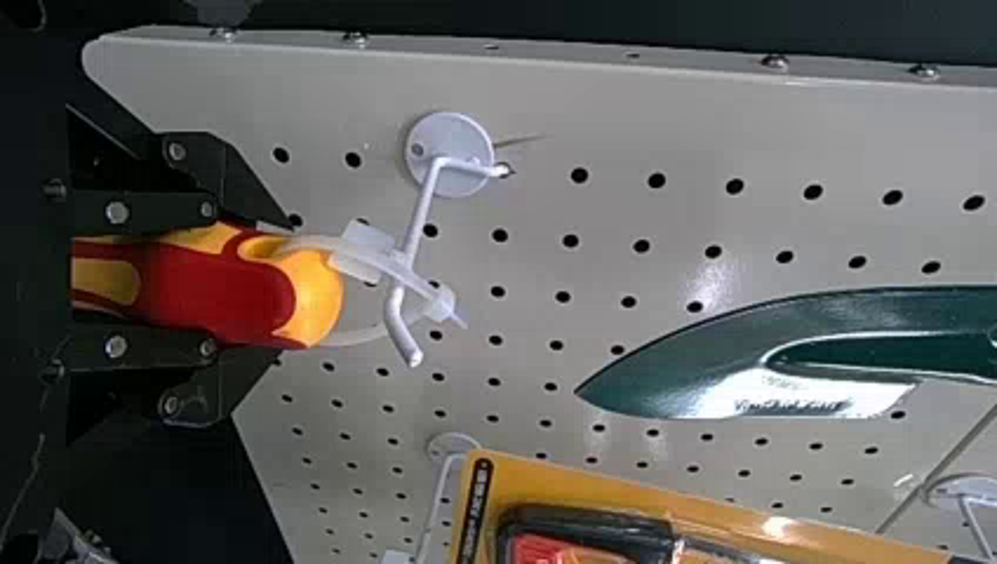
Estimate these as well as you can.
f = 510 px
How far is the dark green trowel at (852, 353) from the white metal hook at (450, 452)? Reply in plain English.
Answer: Estimated: 0.227 meters.
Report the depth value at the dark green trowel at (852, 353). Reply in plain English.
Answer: 0.114 meters.
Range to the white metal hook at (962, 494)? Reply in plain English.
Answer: It's roughly 0.276 meters from the lens.
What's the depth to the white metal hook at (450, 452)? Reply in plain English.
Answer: Estimated at 0.295 meters.
